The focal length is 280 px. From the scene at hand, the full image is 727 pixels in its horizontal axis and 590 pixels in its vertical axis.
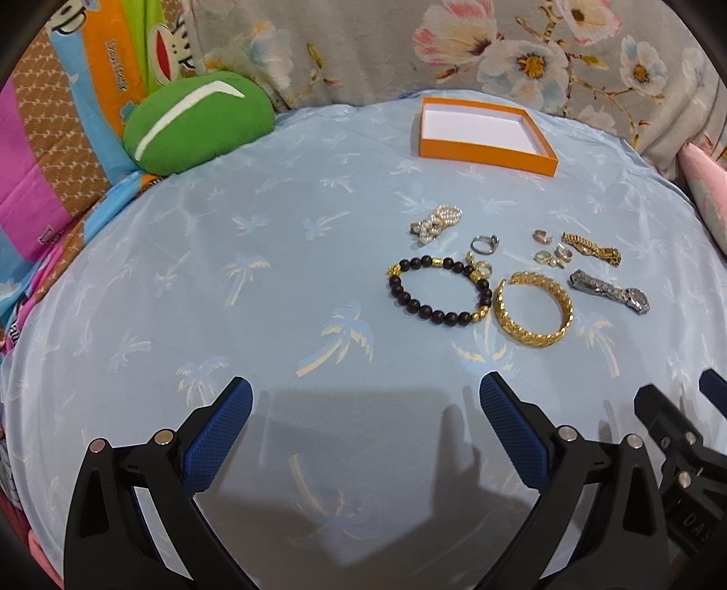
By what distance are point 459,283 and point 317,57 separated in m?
0.60

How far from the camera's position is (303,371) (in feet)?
0.48

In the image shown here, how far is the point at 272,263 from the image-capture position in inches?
8.22

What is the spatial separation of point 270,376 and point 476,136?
0.47m

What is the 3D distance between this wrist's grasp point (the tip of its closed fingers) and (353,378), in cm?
1.5

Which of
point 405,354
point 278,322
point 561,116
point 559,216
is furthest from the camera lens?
point 561,116

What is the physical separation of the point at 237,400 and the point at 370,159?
0.34 metres

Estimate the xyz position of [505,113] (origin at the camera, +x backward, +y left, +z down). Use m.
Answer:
(-0.410, -0.279, -0.355)

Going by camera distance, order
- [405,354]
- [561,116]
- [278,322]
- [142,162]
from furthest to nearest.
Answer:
1. [561,116]
2. [142,162]
3. [278,322]
4. [405,354]

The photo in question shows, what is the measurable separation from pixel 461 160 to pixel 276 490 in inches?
15.89

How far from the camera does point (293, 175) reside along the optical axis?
330 millimetres

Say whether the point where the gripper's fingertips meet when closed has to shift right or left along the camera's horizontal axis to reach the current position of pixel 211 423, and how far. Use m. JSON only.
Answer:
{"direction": "left", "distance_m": 0.050}

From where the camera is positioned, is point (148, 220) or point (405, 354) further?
point (148, 220)

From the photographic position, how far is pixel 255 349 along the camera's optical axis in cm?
15.6

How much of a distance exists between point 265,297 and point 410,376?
111 millimetres

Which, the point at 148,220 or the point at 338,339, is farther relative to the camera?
the point at 148,220

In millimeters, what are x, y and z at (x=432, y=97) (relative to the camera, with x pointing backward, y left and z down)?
(-432, -133, -383)

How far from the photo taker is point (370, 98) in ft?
1.73

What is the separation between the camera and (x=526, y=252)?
0.20 m

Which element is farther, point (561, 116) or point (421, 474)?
point (561, 116)

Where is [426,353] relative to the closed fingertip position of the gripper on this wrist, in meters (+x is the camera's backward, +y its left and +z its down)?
(-0.017, -0.035, -0.003)

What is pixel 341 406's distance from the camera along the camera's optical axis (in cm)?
13.0

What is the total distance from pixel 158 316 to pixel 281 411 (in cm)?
13.8

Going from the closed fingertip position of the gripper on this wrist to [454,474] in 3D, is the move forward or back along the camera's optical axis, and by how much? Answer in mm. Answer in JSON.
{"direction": "back", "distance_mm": 28}

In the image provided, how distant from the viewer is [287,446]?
0.12 meters

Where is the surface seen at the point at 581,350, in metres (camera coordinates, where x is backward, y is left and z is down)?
(-0.135, -0.138, 0.035)

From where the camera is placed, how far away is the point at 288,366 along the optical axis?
148 millimetres
